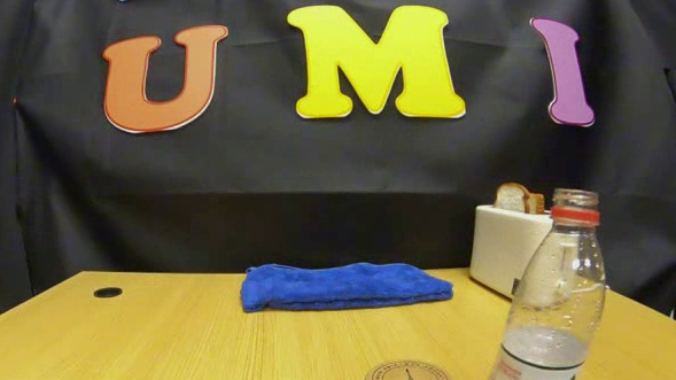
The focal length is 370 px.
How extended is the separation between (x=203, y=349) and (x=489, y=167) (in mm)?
626

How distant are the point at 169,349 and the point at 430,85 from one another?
0.678 metres

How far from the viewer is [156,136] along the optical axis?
691 millimetres

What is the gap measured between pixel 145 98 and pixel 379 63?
19.62 inches

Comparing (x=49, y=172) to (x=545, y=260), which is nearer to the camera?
(x=545, y=260)

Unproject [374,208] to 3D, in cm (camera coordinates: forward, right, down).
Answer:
(68.3, 6.9, 3.7)

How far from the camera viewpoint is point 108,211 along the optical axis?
2.201 feet

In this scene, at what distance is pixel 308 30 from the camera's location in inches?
27.73

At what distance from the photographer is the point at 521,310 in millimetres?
173

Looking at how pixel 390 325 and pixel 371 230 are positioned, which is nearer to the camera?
pixel 390 325

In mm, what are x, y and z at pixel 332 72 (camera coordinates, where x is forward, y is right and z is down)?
(697, 0, -263)

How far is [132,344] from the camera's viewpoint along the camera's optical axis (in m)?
0.342

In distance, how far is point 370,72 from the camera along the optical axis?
2.279 ft

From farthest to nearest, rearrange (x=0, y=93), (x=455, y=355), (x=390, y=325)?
(x=0, y=93), (x=390, y=325), (x=455, y=355)

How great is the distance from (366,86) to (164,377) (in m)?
0.639

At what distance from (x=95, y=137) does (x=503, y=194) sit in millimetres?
840

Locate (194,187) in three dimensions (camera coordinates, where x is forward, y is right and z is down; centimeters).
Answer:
(67.0, -27.5, -1.0)

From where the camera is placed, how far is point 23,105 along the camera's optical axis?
2.151 feet

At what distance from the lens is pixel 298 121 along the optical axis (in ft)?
2.274

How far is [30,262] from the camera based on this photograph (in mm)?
648

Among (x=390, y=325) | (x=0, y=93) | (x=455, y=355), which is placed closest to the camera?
(x=455, y=355)

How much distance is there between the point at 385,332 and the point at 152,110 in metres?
0.662

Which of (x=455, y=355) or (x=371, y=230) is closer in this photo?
(x=455, y=355)
